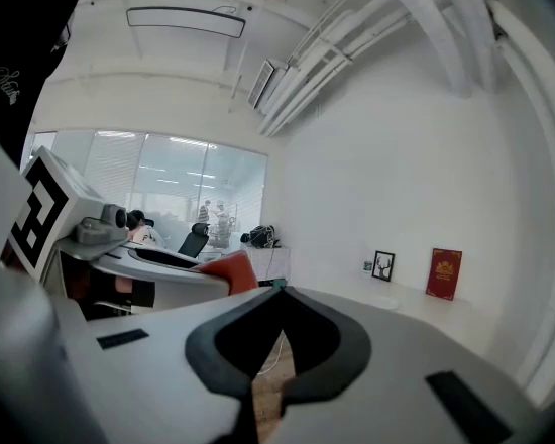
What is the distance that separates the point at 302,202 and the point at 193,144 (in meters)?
2.022

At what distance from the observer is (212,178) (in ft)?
7.765

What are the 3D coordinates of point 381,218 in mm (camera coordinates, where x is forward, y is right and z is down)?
(1000, 780, -19)

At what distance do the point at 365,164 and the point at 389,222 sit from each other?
1.762 feet

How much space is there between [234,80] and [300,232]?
2.675 m

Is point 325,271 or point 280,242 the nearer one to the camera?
point 325,271

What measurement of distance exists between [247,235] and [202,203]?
90.9 centimetres

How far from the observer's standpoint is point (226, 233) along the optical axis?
8.238 ft

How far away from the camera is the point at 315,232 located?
172.8 cm

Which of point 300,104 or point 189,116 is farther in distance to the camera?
point 189,116

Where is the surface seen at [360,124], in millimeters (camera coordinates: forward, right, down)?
(1171, 788, -925)

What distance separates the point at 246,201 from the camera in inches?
103.00

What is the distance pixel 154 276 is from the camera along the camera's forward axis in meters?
0.082

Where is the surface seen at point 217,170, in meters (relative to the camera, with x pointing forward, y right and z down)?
(2.386, -1.011, -0.859)

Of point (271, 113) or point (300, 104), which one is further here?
point (271, 113)

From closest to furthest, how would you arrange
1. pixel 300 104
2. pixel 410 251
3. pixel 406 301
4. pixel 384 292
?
pixel 406 301 < pixel 384 292 < pixel 410 251 < pixel 300 104

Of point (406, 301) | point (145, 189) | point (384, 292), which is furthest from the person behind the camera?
point (145, 189)

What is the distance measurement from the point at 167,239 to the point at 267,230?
1.613 m

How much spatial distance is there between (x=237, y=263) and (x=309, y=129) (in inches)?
93.76

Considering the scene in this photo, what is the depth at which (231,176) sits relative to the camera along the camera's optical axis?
2.486 meters

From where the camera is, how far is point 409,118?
2.449 feet

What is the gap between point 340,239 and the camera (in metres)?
1.370

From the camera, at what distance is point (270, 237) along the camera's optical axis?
218.0 cm
